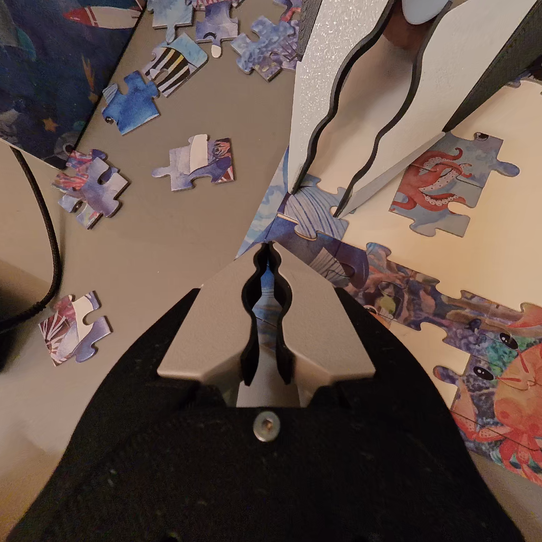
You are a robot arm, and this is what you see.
(1) depth of point (320, 364)
Use metres. No need to be exact.
Solution: About 0.07 m.
(2) Which is the more distant of point (133, 247) and point (349, 41)?
Solution: Point (133, 247).
(3) depth of point (123, 160)
Use metres. No need to be exact.
Solution: About 0.18 m.
(4) By how much does the camera's distance to point (306, 141) exceed its distance to point (242, 279) (metres)? No need to be exact.
Solution: About 0.02 m.
(5) In this picture, how far from the camera is point (81, 398) (metres)? No need to be exact.
Solution: About 0.16 m.
